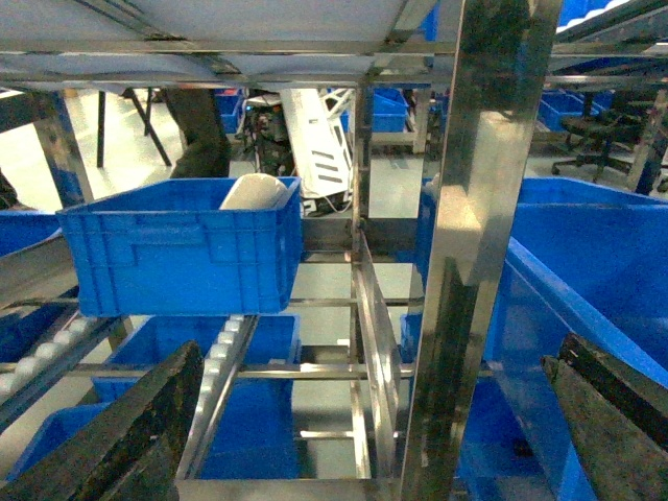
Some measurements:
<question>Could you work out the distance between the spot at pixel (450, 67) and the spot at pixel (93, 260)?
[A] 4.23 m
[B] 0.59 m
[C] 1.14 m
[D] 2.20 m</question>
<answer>[B] 0.59 m</answer>
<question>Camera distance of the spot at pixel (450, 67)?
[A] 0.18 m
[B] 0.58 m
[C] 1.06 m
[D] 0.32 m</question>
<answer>[A] 0.18 m</answer>
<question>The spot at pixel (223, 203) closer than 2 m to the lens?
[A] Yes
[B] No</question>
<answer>[A] Yes</answer>
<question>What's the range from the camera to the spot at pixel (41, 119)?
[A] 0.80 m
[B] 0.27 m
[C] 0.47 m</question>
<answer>[A] 0.80 m</answer>
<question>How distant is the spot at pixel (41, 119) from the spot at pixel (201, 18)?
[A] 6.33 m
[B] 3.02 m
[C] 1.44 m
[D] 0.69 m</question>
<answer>[D] 0.69 m</answer>
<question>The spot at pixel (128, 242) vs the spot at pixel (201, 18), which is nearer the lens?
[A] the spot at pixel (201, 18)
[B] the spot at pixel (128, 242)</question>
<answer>[A] the spot at pixel (201, 18)</answer>
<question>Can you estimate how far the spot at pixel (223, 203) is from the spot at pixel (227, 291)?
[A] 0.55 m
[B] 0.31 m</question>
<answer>[B] 0.31 m</answer>
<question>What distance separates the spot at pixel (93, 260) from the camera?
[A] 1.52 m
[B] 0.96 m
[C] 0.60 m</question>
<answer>[C] 0.60 m</answer>
